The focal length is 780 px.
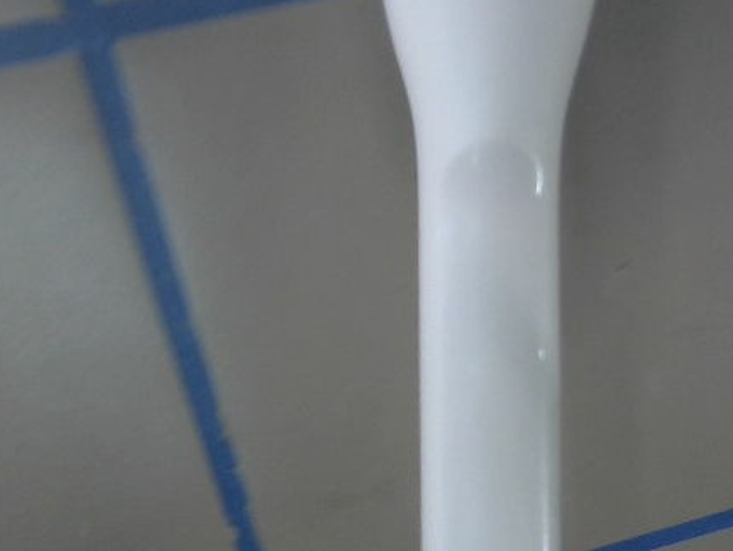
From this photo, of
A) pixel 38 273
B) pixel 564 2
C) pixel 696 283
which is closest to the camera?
pixel 564 2

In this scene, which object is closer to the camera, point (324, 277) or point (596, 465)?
point (324, 277)

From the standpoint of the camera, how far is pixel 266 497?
29.0 cm

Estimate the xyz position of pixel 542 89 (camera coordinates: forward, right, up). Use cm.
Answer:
(12.5, 2.8, 3.0)

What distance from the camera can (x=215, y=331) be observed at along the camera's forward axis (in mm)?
264

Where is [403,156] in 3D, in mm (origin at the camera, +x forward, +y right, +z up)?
(251, 12, 38)

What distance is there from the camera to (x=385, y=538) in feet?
0.998

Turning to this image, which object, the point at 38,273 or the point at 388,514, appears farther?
the point at 388,514

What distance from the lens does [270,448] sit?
0.283 m

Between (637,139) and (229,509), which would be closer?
(637,139)

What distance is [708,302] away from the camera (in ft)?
0.935

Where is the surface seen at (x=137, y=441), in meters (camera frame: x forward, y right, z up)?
(0.274, -0.078, -0.057)

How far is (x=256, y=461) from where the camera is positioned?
0.284 metres

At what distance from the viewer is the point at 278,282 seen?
0.260m

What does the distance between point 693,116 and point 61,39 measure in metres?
0.196

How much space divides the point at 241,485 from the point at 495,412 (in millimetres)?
183

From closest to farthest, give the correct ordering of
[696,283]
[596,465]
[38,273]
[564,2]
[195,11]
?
1. [564,2]
2. [195,11]
3. [38,273]
4. [696,283]
5. [596,465]

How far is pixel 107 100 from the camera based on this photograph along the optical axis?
23.4cm

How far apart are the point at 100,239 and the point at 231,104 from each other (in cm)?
5.8

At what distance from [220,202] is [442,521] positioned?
0.147 meters

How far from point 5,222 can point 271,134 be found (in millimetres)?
83

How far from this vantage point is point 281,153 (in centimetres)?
24.5

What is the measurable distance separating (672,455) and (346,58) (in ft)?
0.666
